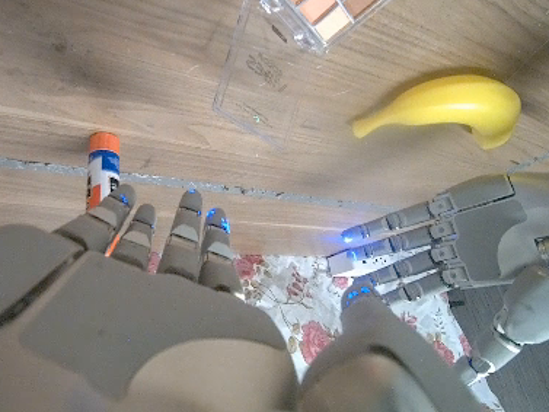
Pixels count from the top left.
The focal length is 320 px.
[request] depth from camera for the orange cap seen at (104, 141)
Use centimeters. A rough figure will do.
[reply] Approximately 26 centimeters
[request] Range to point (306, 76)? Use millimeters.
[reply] Approximately 262 millimeters
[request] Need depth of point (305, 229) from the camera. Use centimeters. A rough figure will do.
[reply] Approximately 62 centimeters
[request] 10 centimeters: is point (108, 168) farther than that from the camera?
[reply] Yep
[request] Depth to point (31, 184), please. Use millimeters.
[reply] Approximately 300 millimeters
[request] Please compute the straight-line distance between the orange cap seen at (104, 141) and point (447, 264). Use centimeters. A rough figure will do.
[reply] Approximately 34 centimeters
